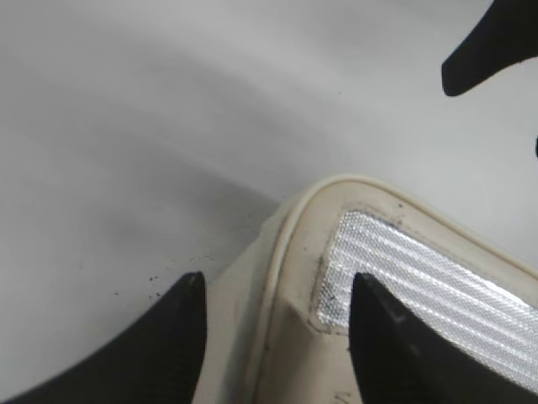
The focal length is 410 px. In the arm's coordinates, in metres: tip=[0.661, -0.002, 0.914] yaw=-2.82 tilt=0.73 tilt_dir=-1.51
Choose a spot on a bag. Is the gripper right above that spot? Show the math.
Bag: at (294, 244)
Where the gripper would land: (266, 312)
Error right in the image: about 0.011 m
Error up in the image: about 0.024 m
Image right, in the arm's axes = (cos(yaw), sin(yaw)) = (cos(-2.82), sin(-2.82)) = (-0.949, -0.316)
Image up, in the arm's axes = (-sin(yaw), cos(yaw)) = (0.316, -0.949)
Move = error right * image right + error up * image up = 0.011 * (-0.949, -0.316) + 0.024 * (0.316, -0.949) = (-0.003, -0.026) m
New position = tip + move = (0.661, -0.002) + (-0.003, -0.026) = (0.658, -0.028) m
Length of the move = sqrt((-0.003)^2 + (-0.026)^2) = 0.026 m
Lined up (within 0.02 m)? 0.026 >= 0.02, so no
